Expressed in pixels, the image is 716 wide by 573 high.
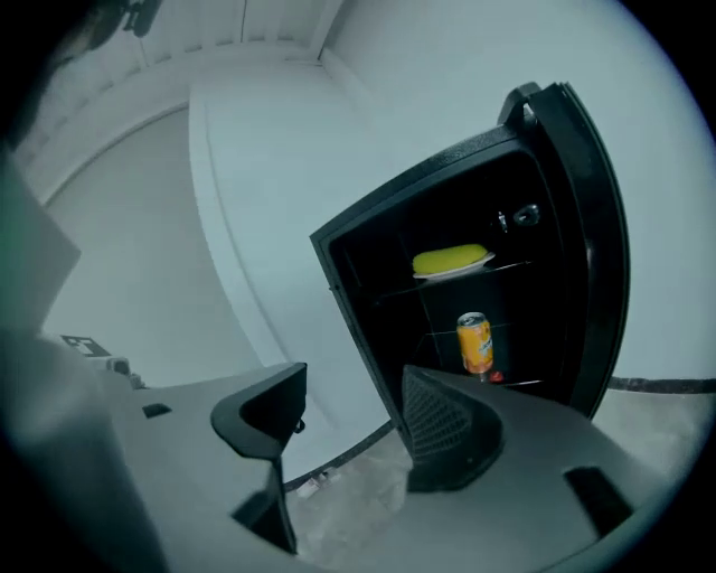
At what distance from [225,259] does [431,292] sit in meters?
0.76

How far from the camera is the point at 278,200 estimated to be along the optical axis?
0.64 meters

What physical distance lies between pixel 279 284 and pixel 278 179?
0.47 metres

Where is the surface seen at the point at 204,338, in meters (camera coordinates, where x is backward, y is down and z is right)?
(-0.634, 0.265, -0.753)

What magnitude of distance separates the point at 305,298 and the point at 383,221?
1.701 feet

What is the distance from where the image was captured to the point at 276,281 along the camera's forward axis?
637mm

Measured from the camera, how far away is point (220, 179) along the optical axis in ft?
1.78

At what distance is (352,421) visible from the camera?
2.409ft

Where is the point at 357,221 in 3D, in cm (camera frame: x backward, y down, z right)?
(-24.8, -9.6, -0.2)

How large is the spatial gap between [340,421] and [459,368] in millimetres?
625

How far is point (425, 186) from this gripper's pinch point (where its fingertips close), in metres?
0.21

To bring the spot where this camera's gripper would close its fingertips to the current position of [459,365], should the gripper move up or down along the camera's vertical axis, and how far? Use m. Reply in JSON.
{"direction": "down", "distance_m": 0.225}

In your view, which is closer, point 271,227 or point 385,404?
point 385,404

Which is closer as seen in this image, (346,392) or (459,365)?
(459,365)

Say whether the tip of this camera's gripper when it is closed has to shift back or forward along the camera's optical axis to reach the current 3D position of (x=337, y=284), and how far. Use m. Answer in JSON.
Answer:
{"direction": "forward", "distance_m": 0.205}

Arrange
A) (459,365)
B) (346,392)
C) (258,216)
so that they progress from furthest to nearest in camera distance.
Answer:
(346,392), (258,216), (459,365)

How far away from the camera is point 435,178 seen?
0.17 meters

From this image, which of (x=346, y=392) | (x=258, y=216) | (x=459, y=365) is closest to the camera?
(x=459, y=365)

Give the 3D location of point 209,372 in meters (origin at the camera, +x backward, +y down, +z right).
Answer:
(-0.629, 0.442, -0.747)

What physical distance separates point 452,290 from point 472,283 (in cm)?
6.1

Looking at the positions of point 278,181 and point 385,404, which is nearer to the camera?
point 385,404

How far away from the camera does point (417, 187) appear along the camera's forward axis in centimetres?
18.5

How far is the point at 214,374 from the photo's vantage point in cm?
63.9

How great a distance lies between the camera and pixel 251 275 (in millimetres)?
596

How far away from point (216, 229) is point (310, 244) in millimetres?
396

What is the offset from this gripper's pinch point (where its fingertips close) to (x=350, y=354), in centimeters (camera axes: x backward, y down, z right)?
(-64.4, 27.2, -2.9)

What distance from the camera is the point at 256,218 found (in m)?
0.61
